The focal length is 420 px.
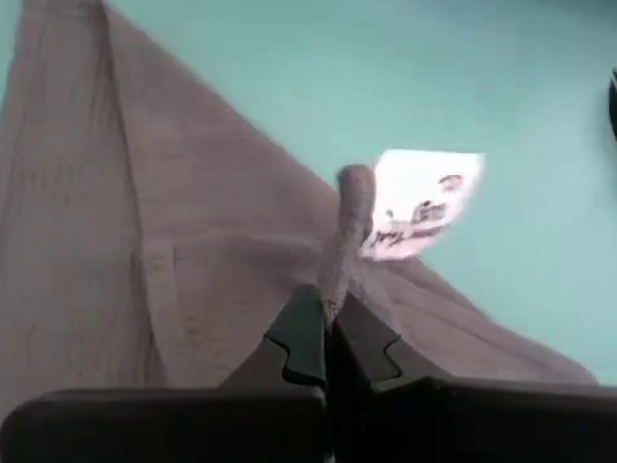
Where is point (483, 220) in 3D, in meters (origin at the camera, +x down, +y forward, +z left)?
(-0.009, 0.347, -0.142)

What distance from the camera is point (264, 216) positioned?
0.857 ft

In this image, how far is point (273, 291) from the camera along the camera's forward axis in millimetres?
243

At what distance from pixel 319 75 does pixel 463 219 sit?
0.551 ft

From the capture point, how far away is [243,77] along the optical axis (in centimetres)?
32.1

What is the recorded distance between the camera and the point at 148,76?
27.7 cm

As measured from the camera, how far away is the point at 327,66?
0.361 metres

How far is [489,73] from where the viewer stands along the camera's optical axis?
0.445 meters

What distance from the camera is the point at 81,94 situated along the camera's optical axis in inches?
10.05

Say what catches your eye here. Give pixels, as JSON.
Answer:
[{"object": "white tag", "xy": [423, 199]}]

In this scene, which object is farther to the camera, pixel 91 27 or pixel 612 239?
pixel 612 239

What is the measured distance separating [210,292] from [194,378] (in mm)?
47

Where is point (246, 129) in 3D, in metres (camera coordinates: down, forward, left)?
(-0.071, 0.286, 0.044)

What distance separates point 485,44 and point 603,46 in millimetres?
185

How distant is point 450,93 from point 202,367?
342 mm

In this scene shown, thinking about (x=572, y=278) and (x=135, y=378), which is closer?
(x=135, y=378)

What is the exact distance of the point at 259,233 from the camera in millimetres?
253
